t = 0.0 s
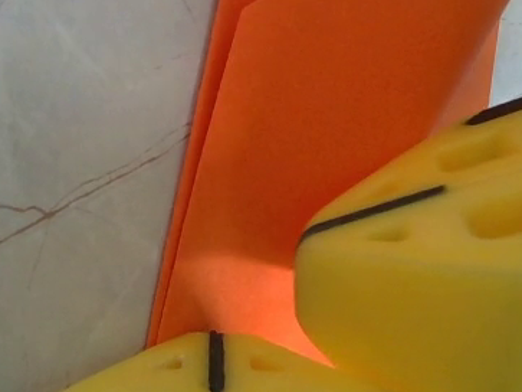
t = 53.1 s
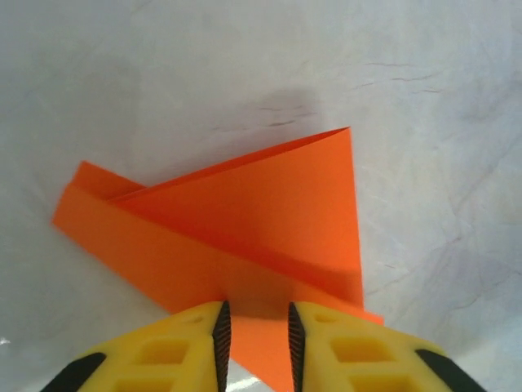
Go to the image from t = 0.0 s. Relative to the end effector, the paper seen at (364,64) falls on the right.
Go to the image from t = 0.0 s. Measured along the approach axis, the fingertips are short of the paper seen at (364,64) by 2.0 cm.
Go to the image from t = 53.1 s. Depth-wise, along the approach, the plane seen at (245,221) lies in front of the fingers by 1.9 cm.
